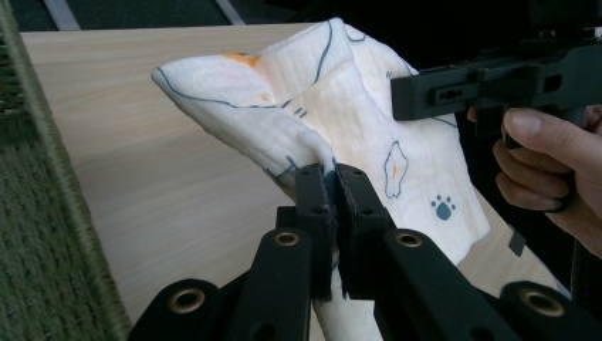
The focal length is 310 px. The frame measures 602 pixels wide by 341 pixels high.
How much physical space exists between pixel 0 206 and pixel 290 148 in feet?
0.870

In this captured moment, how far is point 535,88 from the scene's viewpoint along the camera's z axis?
0.149 m

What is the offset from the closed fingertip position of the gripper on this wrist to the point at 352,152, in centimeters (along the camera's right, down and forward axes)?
(1.3, -1.5, 2.0)

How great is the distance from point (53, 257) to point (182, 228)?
0.094 m

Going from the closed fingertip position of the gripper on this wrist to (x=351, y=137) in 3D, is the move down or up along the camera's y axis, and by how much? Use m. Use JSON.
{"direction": "up", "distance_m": 0.022}

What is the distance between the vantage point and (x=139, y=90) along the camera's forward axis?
0.346 meters

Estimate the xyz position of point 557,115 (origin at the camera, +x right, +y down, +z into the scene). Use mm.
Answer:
(150, -32, 179)

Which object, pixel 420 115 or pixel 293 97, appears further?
pixel 420 115

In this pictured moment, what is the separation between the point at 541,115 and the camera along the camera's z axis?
16.2 centimetres

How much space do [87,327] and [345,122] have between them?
0.745ft

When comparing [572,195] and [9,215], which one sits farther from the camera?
[9,215]

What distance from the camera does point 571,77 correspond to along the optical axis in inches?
5.92

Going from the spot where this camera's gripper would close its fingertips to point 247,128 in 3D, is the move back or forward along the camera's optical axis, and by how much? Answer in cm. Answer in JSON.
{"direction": "back", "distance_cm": 2.1}

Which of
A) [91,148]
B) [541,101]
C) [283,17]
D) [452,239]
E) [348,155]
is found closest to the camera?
[348,155]

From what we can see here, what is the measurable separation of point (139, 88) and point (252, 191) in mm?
174

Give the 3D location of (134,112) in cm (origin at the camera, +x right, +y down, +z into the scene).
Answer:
(-17.8, -6.2, 32.7)

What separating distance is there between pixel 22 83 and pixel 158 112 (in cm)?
16.8

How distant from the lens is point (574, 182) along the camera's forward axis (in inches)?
7.72

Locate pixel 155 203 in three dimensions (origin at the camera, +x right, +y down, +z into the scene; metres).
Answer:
(-0.135, 0.031, 0.285)

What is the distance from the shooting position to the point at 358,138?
139 millimetres

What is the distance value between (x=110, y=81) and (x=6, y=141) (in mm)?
115

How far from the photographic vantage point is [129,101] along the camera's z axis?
1.093ft

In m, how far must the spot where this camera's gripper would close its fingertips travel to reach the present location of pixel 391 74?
0.091

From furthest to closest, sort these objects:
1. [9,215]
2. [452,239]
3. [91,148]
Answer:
[91,148] → [9,215] → [452,239]

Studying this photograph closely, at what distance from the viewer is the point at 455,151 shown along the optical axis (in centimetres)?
19.0

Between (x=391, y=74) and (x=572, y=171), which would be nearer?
(x=391, y=74)

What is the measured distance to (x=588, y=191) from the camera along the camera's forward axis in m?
0.179
